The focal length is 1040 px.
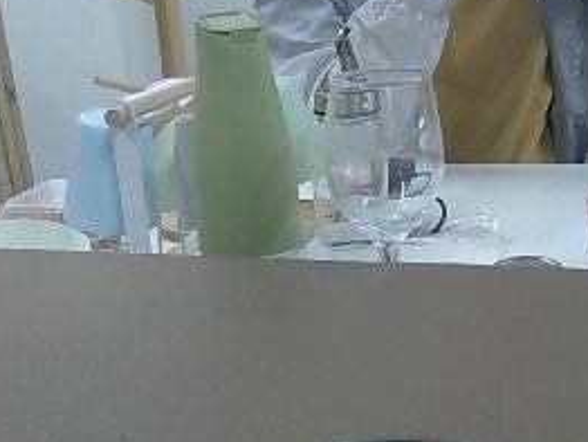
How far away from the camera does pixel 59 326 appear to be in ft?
1.78

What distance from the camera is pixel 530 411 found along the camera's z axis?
1.315 feet

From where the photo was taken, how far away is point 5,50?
203.2 centimetres

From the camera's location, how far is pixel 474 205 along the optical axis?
42.75 inches

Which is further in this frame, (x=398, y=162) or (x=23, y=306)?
(x=398, y=162)

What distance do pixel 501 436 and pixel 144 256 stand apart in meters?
0.32

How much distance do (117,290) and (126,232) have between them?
22.1 cm

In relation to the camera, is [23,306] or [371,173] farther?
[371,173]

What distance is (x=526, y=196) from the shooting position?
1.11 metres

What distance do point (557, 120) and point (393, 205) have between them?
73.0cm

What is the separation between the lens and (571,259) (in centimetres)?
89.3

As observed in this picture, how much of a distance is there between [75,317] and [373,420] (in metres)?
0.21

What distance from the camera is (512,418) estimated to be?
15.67 inches

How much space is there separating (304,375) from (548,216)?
2.054 feet

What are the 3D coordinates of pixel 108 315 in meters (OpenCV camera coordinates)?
(-0.098, 0.050, 0.553)

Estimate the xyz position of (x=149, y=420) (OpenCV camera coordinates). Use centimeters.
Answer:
(-6.0, 8.2, 42.6)

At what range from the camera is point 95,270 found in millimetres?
630

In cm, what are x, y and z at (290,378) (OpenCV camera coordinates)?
(-0.2, 6.9, 45.3)

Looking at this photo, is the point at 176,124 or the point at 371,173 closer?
the point at 371,173

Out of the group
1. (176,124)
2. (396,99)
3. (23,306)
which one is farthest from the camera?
(176,124)

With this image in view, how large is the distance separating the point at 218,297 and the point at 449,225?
1.555ft

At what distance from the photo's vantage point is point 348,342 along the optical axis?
0.49 meters

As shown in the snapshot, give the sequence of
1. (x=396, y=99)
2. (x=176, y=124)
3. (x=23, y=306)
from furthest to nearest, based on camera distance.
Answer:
(x=176, y=124), (x=396, y=99), (x=23, y=306)
